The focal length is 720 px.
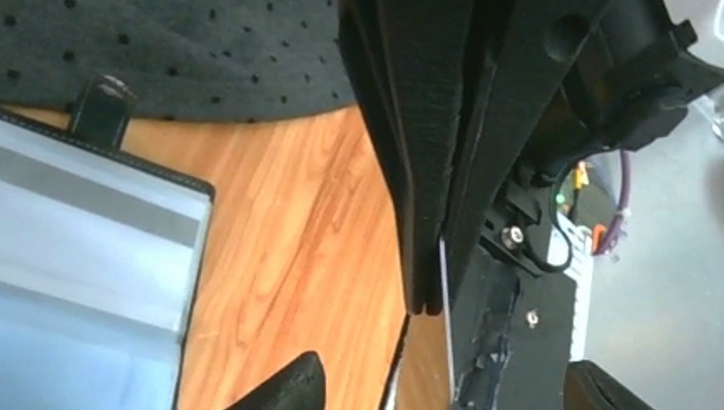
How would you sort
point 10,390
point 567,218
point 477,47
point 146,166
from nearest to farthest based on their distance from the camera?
point 477,47, point 10,390, point 146,166, point 567,218

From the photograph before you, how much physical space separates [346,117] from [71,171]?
0.16 metres

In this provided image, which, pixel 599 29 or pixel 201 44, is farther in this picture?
pixel 599 29

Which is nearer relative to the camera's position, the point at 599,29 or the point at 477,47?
the point at 477,47

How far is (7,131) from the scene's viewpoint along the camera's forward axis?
28.4 centimetres

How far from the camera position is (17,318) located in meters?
0.26

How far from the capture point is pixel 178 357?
0.29 meters

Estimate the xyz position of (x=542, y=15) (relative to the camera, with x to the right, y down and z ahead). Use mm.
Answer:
(33, -34, 130)

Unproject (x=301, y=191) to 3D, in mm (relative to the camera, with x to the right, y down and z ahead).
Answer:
(-29, -6, 371)

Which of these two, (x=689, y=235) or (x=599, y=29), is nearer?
(x=599, y=29)

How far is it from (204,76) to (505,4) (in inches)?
9.10

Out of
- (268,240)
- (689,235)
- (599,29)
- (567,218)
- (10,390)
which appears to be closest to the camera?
(10,390)

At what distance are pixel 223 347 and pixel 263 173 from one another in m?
0.09

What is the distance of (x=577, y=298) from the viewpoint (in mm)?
464

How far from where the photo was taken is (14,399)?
24.6 cm

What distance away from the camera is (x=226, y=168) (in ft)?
1.15

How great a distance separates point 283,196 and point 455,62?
23.3 cm

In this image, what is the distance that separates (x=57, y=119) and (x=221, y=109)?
0.231 ft

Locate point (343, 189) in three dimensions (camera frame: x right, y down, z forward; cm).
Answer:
(-0.9, -0.7, 38.7)

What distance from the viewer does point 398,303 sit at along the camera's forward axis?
14.77 inches

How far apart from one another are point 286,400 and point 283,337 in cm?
21.9

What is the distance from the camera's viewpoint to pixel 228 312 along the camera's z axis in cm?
31.7

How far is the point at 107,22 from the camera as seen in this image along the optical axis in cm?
31.5
